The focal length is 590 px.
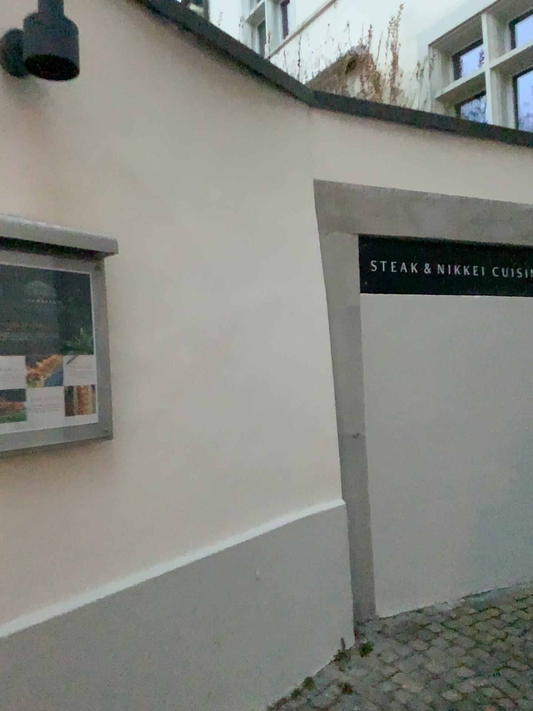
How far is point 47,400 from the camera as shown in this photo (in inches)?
59.3

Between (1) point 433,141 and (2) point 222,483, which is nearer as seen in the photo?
(2) point 222,483

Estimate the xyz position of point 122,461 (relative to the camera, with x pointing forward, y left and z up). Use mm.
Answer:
(1747, 425, -336)

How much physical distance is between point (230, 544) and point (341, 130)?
1.96 meters

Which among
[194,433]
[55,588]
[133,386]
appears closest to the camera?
[55,588]

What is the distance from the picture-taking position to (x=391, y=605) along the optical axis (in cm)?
283

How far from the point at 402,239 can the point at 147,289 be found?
63.2 inches

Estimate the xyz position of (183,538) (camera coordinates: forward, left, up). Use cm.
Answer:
(192, 27, -62)

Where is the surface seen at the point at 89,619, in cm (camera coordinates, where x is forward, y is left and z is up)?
(159, 48, -73)

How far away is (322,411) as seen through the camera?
2.58 m

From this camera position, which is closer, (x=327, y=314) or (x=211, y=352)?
(x=211, y=352)

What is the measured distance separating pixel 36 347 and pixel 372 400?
176 cm

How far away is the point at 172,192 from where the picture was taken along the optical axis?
6.63 ft

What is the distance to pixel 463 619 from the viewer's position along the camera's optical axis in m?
2.76

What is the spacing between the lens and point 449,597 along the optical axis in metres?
2.98

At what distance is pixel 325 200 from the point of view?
9.02 ft

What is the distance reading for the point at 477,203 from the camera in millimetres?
3170

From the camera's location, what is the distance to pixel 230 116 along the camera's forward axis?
92.0 inches

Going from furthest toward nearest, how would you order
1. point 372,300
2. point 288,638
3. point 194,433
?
point 372,300 → point 288,638 → point 194,433

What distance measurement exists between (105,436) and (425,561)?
1.97m

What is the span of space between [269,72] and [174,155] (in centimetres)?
75

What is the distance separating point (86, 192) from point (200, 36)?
0.89 meters

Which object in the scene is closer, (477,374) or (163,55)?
(163,55)
